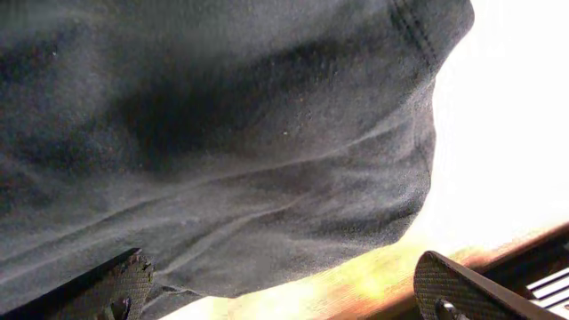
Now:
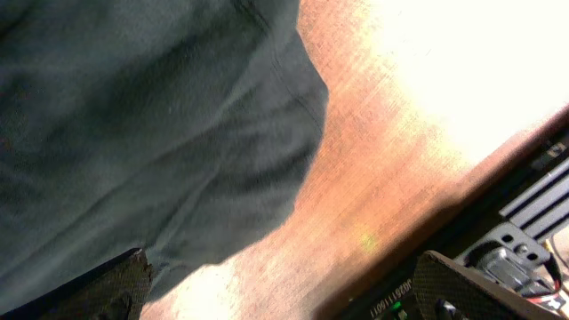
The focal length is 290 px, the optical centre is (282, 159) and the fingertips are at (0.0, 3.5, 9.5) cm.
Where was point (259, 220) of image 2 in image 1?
[308, 264]
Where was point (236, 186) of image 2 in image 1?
[307, 226]
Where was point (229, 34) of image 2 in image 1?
[384, 54]
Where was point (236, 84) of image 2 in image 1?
[380, 121]
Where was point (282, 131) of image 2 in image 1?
[398, 183]
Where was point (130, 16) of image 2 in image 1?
out of view
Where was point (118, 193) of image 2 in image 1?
[147, 205]
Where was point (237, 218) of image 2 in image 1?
[282, 256]
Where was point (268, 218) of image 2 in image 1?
[322, 264]
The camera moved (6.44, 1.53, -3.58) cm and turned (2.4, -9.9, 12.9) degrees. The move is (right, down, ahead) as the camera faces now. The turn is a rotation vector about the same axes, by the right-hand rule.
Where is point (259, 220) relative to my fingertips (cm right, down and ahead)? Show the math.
Same point in image 1: (308, 264)
Lens distortion: small
Without the rotation = (308, 264) rotated by (-2.4, 9.9, -12.9) degrees = (386, 267)
Disparity in x = 386 − 259 = 127 px
Pixels from centre = 386 − 282 = 104 px
Depth = (focal length × move right − pixels from centre × move ahead) / disparity = (290 × 6.44 − 104 × (-3.58)) / 127 = (1867.6 − (-372.32)) / 127 = 2239.92 / 127 = 17.6 cm
Right of the camera = (x − centre x) × depth / focal length = (259 − 282) × 17.6 / 290 = -1.4 cm
Down from the camera = (y − centre y) × depth / focal length = (220 − 159) × 17.6 / 290 = 3.7 cm
Offset = (right, down, depth) − fingertips = (-1.4, 3.7, 17.6) − (0.0, 3.5, 9.5) = (-1.4, 0.2, 8.1) cm
Between the fingers? no
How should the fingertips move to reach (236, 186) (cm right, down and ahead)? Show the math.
Same point in image 1: (307, 226)
Lens distortion: small
Without the rotation = (307, 226) rotated by (-2.4, 9.9, -12.9) degrees = (376, 228)
Disparity in x = 376 − 236 = 140 px
Pixels from centre = 376 − 282 = 94 px
Depth = (focal length × move right − pixels from centre × move ahead) / disparity = (290 × 6.44 − 94 × (-3.58)) / 140 = (1867.6 − (-336.52)) / 140 = 2204.12 / 140 = 15.7 cm
Right of the camera = (x − centre x) × depth / focal length = (236 − 282) × 15.7 / 290 = -2.5 cm
Down from the camera = (y − centre y) × depth / focal length = (186 − 159) × 15.7 / 290 = 1.5 cm
Offset = (right, down, depth) − fingertips = (-2.5, 1.5, 15.7) − (0.0, 3.5, 9.5) = (-2.5, -2.0, 6.2) cm
Between the fingers? no
